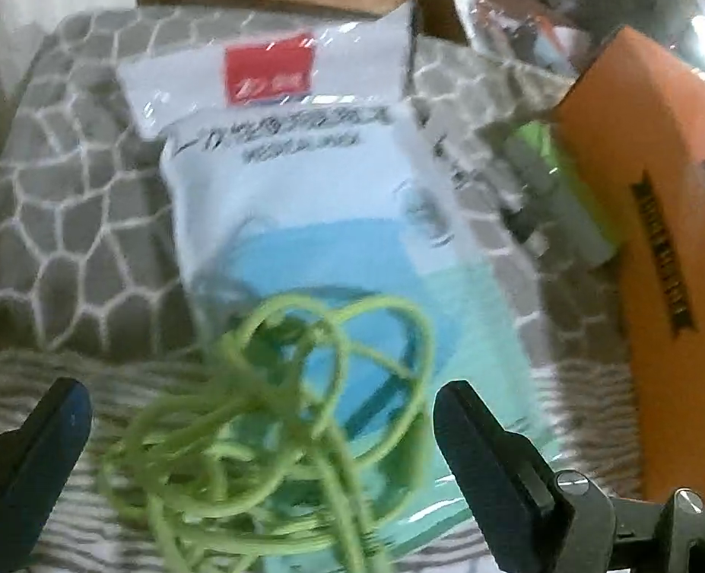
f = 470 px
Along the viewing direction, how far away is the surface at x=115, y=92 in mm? 220
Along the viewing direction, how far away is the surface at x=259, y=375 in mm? 145
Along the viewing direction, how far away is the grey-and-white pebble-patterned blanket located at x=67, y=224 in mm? 186
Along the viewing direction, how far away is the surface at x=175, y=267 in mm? 196
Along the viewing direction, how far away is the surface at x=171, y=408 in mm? 133
